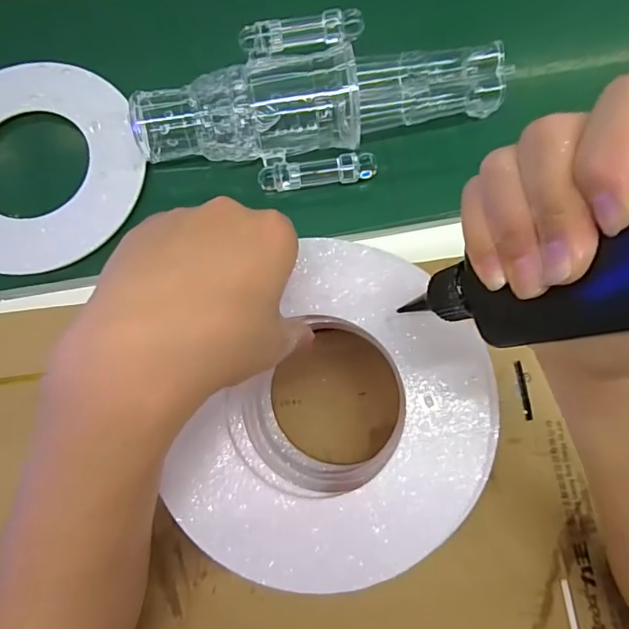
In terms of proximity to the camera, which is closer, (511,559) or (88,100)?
(511,559)

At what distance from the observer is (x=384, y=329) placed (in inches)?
11.61

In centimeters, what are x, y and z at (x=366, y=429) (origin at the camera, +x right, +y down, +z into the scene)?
(3.8, 8.7, 37.6)

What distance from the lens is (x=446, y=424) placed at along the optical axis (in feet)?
0.929

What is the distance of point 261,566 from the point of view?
0.263 metres

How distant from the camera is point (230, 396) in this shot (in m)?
0.287

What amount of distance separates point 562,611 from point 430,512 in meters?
0.169

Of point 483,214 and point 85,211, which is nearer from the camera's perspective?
point 483,214

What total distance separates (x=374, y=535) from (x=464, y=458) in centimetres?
6.5

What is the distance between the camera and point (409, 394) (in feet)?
0.935

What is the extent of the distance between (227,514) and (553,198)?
0.218m

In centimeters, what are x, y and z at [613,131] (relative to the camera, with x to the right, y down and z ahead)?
(8.9, -5.5, 15.5)

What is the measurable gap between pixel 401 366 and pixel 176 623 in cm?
24.5

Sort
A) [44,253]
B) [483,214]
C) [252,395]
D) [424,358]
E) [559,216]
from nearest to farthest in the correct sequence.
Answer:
1. [559,216]
2. [483,214]
3. [424,358]
4. [252,395]
5. [44,253]

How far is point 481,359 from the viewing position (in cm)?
29.3

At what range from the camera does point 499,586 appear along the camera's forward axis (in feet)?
1.165

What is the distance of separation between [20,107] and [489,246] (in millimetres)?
425

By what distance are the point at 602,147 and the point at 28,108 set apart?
0.451 meters

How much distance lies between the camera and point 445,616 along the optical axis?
353mm

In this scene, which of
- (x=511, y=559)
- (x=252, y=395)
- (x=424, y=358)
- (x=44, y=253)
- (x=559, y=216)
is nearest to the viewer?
(x=559, y=216)

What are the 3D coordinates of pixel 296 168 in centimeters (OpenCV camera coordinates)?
(-1.6, -12.2, 41.5)

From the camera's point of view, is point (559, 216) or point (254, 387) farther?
point (254, 387)

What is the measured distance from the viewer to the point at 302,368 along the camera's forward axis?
381 millimetres
